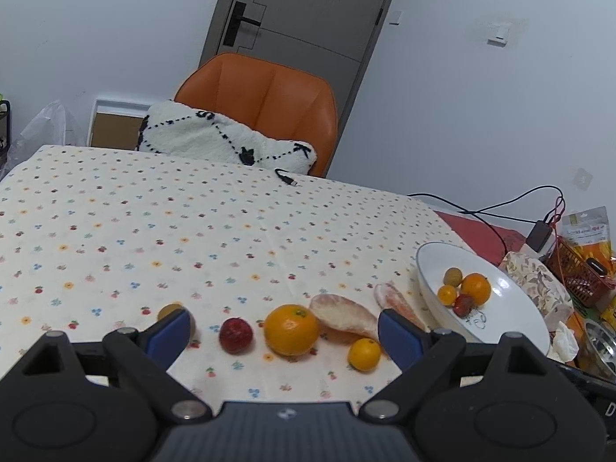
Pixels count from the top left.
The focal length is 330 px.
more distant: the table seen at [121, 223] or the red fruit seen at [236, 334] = the table
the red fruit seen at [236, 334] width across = 0.024 m
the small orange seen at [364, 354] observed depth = 0.227 m
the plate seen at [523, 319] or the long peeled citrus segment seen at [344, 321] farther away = the plate
